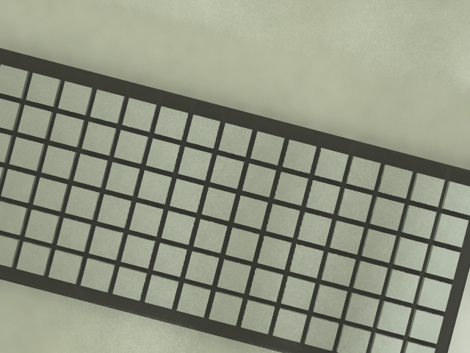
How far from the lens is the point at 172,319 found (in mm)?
342

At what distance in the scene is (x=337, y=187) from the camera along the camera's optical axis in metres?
0.339

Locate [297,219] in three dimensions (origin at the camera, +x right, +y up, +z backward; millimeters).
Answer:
(36, -25, -339)

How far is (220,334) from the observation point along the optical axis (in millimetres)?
343

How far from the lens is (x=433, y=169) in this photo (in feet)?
1.123

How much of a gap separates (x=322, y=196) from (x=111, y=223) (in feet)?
0.399

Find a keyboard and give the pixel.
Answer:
[225,217]

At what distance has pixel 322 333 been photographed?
13.36 inches

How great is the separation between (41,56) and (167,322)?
17.5cm

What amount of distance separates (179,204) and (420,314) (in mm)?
152

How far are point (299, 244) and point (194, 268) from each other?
6.2 cm

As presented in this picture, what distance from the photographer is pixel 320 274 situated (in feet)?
1.123

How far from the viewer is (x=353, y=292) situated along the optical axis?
342 mm

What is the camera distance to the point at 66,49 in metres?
0.356

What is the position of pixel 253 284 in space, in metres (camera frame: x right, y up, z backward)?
(0.011, -0.062, -0.339)
